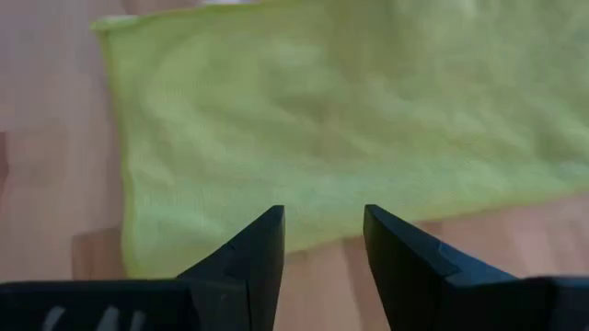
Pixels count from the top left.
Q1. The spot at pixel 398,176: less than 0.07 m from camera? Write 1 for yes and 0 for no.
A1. 0

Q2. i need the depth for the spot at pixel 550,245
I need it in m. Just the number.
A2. 0.152

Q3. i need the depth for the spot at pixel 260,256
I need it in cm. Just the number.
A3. 6.8

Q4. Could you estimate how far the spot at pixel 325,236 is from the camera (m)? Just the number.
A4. 0.151

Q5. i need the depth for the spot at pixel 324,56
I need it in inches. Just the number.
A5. 7.0

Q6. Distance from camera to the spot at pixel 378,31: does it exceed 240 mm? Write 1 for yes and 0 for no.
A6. 0

